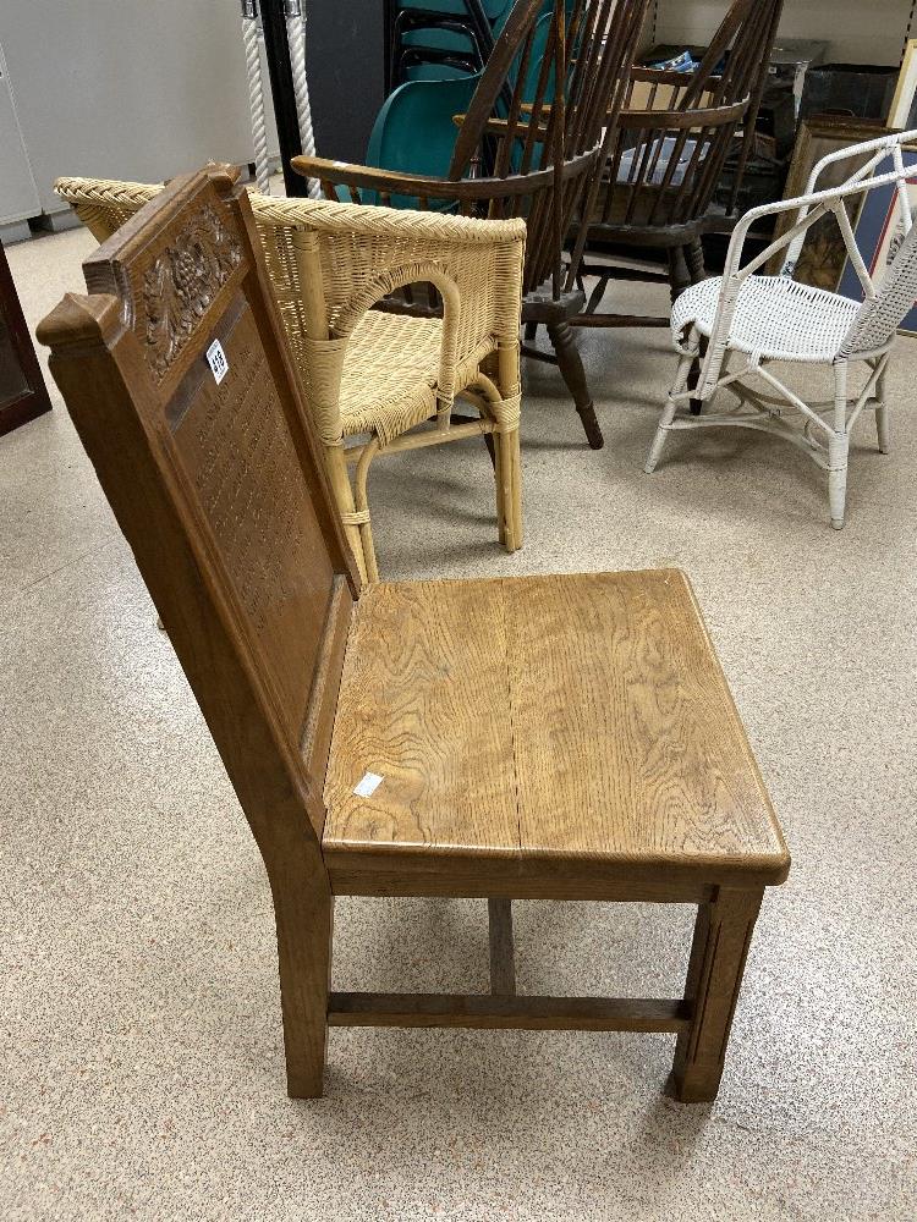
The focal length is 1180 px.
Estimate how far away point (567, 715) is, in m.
1.096
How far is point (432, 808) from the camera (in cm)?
100.4
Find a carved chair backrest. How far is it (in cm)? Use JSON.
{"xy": [219, 486], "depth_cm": 92.3}
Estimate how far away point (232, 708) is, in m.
0.894
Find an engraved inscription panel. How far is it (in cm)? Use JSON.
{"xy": [258, 505], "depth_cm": 100.8}
